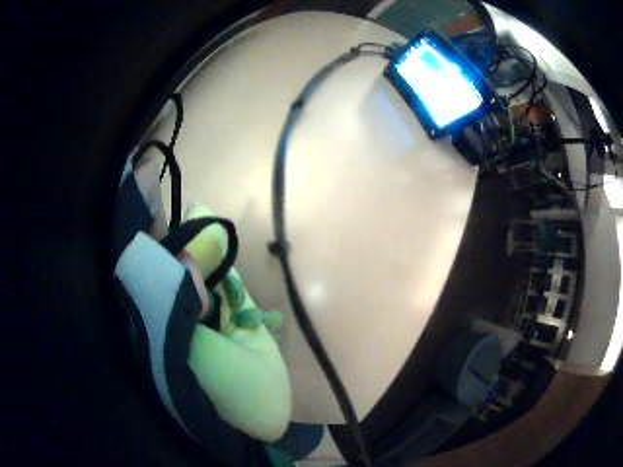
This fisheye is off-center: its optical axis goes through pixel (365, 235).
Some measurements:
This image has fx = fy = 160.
1. From the spot at (409,137), how far is the spot at (425,207)? Measure in centimetres.
9.7 centimetres
2. What's the depth of the spot at (409,137) in this frame? Measure in centimetres.
17.8 centimetres
3. is the spot at (425,207) further away than 30 centimetres from cam
(Y/N)
N
4. Is the spot at (392,211) or the spot at (275,205) the nearer one?
the spot at (275,205)
5. Relative to the spot at (254,179), how far back does the spot at (396,172) sit? Measure in centimetres.
5.3 centimetres
6. Along the viewing direction, how far away is the spot at (357,119)? Measure in centimetres.
15.0 centimetres
7. how far is the spot at (275,205) from the spot at (392,211) in real life
Measure in centimetres.
11.0 centimetres
